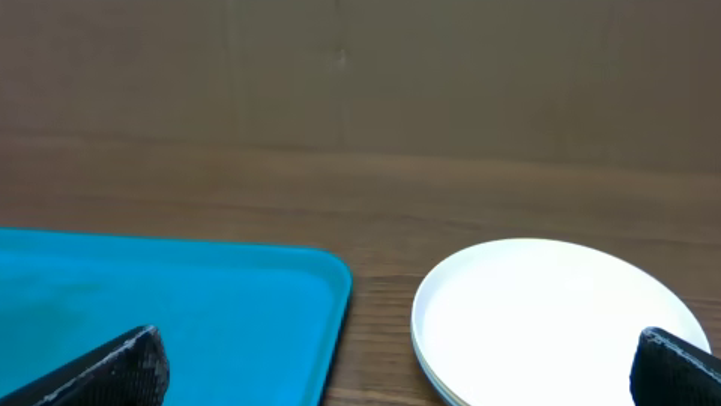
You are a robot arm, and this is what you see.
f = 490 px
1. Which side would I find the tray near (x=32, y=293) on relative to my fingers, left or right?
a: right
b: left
b
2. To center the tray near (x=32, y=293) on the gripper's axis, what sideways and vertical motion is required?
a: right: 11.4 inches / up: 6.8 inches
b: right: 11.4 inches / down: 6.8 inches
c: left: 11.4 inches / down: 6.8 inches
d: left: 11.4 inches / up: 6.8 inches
c
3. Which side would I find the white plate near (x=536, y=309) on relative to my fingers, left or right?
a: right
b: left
a
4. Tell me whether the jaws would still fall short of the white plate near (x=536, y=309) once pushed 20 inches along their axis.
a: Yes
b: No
b
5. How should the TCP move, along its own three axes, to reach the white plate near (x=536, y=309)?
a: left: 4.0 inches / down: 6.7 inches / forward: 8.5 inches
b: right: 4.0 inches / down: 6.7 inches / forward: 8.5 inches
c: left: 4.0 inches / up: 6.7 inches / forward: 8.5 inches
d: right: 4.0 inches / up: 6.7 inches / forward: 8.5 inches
b
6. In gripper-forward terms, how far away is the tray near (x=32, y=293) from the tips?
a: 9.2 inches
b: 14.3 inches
a
